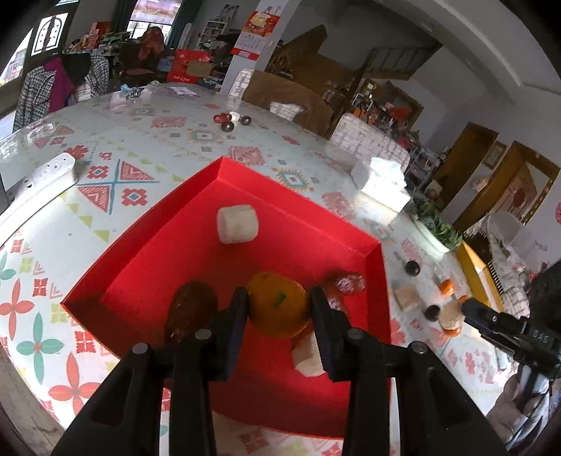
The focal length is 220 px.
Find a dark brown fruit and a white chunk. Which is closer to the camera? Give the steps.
Dark brown fruit: at (191, 310), depth ≈ 12.0 cm
White chunk: at (237, 225), depth ≈ 18.5 cm
Depths: 12.0 < 18.5
Answer: dark brown fruit
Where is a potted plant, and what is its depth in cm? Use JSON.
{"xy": [438, 230], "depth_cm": 46.0}
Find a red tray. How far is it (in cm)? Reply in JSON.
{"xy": [147, 242], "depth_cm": 16.2}
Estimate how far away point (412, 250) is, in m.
0.382
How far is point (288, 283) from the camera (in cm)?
10.9
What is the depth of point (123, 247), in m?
0.128
